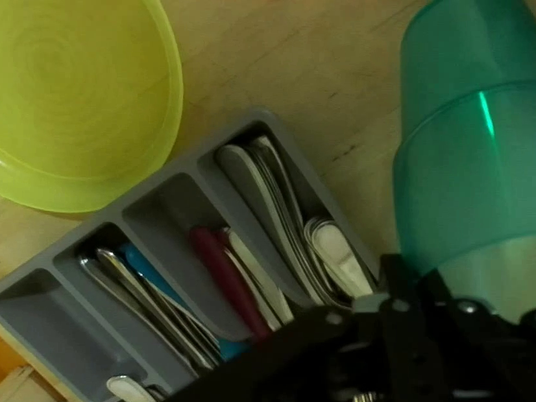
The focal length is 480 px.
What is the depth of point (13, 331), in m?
0.343
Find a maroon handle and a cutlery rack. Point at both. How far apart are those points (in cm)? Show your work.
Maroon handle: pixel (206, 244), depth ≈ 32.6 cm
Cutlery rack: pixel (70, 323), depth ≈ 38.0 cm
Gap across the image ≈ 13.7 cm
Depth gap = 38.0 - 32.6 = 5.4 cm
Distance = sqrt(gap across the image^2 + depth gap^2) = sqrt(13.7^2 + 5.4^2) = 14.7 cm
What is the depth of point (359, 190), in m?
0.322
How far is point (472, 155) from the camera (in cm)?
14.4
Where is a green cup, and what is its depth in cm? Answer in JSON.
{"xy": [525, 216], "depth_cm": 12.6}
